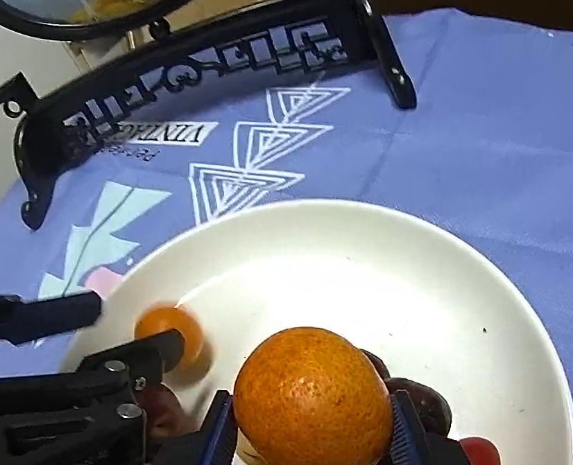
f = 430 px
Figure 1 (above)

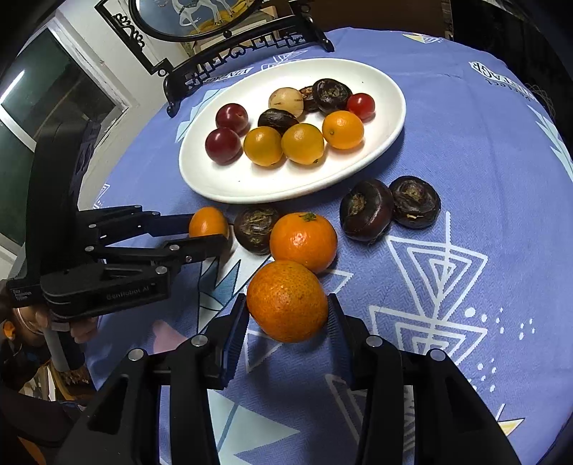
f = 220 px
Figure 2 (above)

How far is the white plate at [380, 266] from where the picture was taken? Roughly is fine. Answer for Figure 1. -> About 21 centimeters
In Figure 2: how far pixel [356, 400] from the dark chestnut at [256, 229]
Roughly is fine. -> About 14 centimeters
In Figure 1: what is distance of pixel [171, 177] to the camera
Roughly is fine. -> About 35 centimeters
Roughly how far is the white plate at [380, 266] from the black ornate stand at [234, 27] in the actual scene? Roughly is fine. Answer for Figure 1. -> About 26 centimeters
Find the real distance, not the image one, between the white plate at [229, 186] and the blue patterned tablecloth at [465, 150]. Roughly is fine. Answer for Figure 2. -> About 23 centimeters
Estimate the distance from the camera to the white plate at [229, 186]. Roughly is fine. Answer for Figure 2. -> About 20 centimeters
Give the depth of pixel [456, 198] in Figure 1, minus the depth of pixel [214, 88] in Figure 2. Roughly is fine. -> -12 centimeters
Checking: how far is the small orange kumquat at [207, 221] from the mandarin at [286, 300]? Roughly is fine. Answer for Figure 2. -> About 11 centimeters
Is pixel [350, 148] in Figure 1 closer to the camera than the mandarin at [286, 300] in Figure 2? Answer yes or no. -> No
